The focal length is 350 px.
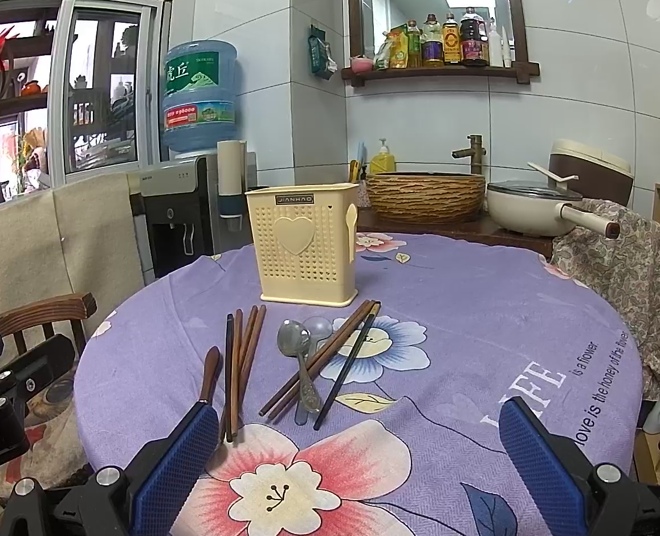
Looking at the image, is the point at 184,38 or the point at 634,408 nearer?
the point at 634,408

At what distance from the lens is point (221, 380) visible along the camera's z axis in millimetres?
308

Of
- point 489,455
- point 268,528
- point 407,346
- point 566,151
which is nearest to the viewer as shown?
point 268,528

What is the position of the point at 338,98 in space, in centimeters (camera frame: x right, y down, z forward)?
(2.4, -70.4, 133.0)

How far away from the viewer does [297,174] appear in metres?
1.156

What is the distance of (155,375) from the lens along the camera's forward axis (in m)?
0.319

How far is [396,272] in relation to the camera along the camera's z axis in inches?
22.86

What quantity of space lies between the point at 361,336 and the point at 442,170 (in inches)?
43.44

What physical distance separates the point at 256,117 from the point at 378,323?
3.286ft

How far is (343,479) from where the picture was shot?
0.189m

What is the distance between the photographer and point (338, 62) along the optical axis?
4.207 ft

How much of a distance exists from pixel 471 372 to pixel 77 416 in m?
0.376

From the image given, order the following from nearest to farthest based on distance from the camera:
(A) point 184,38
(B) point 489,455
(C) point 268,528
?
(C) point 268,528 < (B) point 489,455 < (A) point 184,38

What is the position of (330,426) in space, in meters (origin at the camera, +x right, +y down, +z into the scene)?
(-0.001, 0.117, 0.241)

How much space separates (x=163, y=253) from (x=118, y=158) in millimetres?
420

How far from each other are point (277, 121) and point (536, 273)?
94.7 cm

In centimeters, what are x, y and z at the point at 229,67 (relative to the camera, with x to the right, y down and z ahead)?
(-35.2, -68.8, 102.1)

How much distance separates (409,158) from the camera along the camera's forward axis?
133.6 centimetres

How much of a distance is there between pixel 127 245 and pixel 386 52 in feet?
3.910

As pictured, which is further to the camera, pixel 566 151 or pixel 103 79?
pixel 103 79

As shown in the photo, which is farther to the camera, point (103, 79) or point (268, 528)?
point (103, 79)

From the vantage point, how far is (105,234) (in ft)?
3.333

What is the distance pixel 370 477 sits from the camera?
188mm
